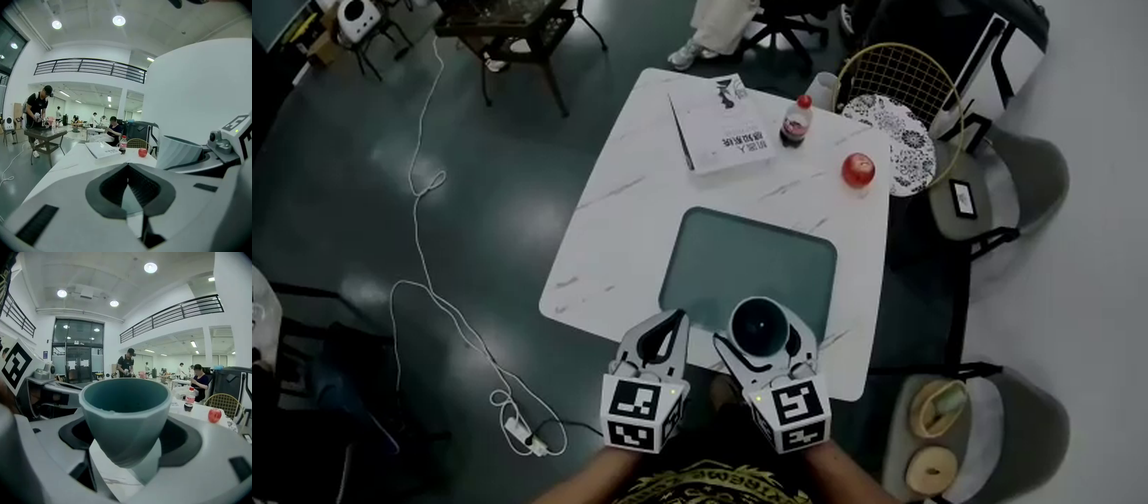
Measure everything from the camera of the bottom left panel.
**Question:** Say the depth of the point at [128, 334].
**Answer:** 4.84 m

**Question:** Compared with the point at [168, 322], is the point at [86, 383] closer to the camera? Answer yes or no.
**Answer:** no

**Question:** Is the point at [158, 319] set back farther from the camera than the point at [130, 316]? Answer yes or no.
**Answer:** no

**Question:** Range to the point at [154, 351]?
**Answer:** 5.61 m

**Question:** What is the distance between the camera and the point at [165, 365]?
**Answer:** 6.29 m

